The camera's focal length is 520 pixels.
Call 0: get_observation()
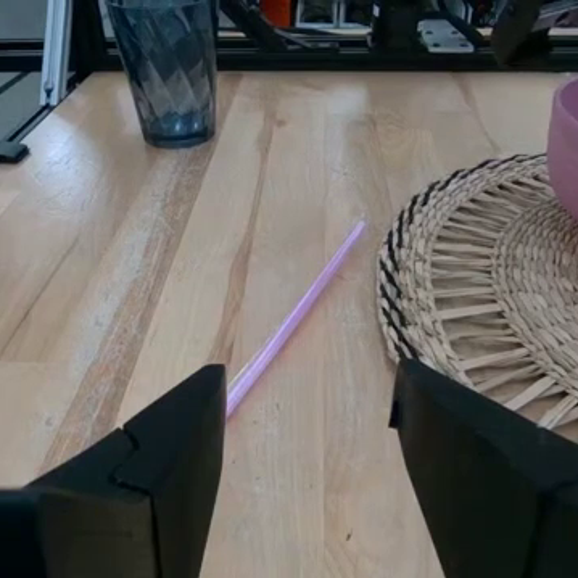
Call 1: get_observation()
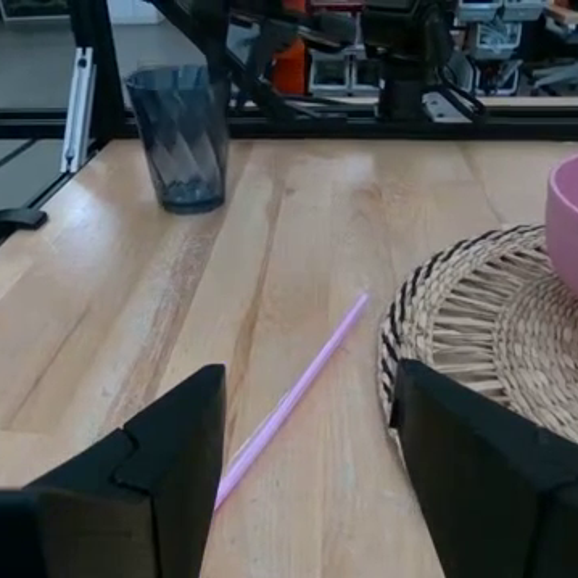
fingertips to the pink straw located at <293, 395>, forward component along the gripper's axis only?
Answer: approx. 151 millimetres
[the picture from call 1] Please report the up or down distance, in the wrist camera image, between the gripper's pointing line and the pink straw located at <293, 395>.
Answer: down by 96 millimetres
